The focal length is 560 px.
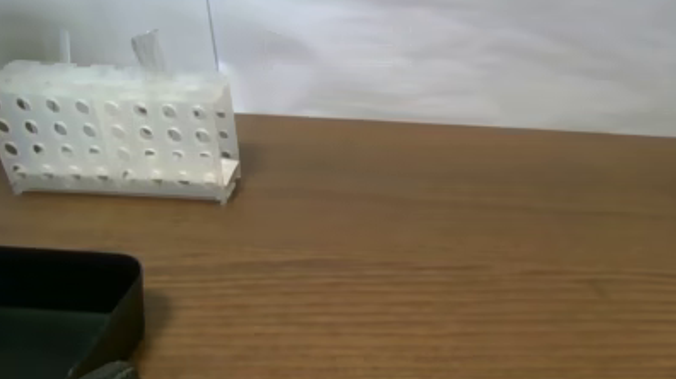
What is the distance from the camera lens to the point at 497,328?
0.341 m

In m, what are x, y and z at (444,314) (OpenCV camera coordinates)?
(0.070, 0.082, 0.354)

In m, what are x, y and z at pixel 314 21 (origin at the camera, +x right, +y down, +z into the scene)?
(-0.021, -0.170, 0.591)

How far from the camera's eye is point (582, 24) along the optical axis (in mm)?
545

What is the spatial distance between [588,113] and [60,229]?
514 millimetres

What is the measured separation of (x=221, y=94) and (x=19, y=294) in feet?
0.634

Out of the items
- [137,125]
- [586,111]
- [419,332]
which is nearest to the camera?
[419,332]

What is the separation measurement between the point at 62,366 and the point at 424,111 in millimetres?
424

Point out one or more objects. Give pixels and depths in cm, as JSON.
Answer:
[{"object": "rack", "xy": [106, 134], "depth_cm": 47.0}]

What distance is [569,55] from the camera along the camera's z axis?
1.845 ft

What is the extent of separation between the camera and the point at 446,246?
421 millimetres

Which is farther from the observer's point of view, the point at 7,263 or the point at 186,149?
the point at 186,149

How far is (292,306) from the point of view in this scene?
0.367 metres

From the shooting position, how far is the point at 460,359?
1.049 feet

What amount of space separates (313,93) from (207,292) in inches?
12.02

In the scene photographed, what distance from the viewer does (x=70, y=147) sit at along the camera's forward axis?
0.481 meters

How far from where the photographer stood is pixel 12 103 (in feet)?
1.537

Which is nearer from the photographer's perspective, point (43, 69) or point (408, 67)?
point (43, 69)
